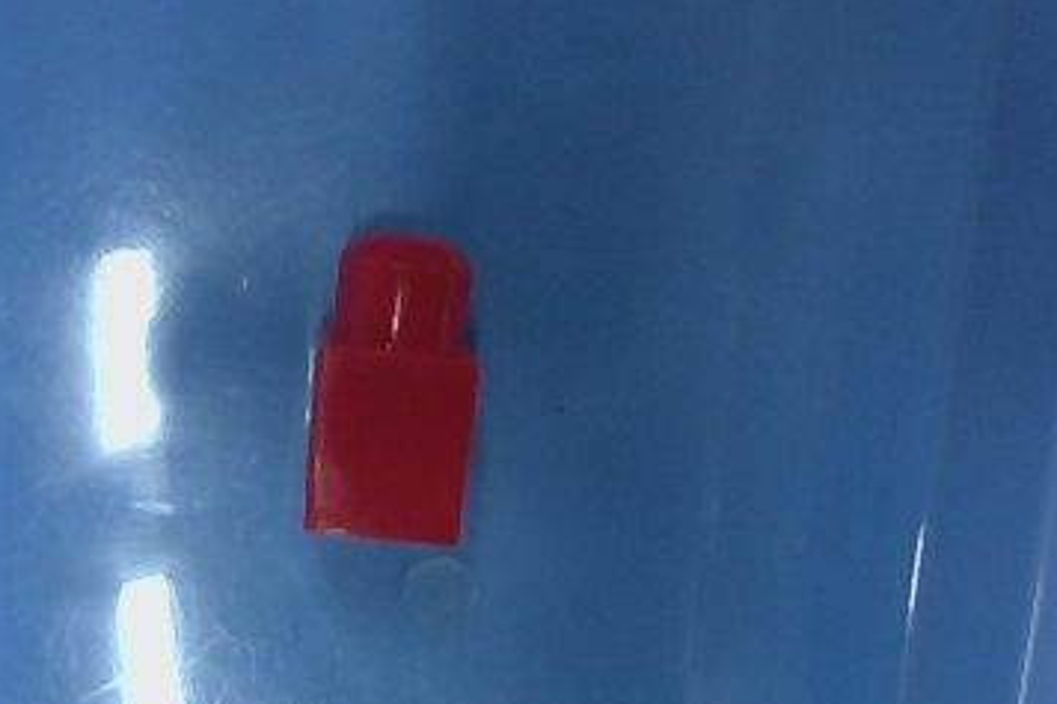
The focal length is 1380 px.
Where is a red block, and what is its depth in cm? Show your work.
Pixel: (393, 390)
Opposite edges: (379, 539), (412, 238)
Size in pixels = √((412 - 379)² + (539 - 238)²) = 303 px
Physical size ≈ 5.9 cm
Distance from the camera = focal length × physical size / size in pixels = 1380 × 5.9 / 303 = 26.9 cm
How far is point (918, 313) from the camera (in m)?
0.29
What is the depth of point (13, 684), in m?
0.31
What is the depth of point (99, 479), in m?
0.30
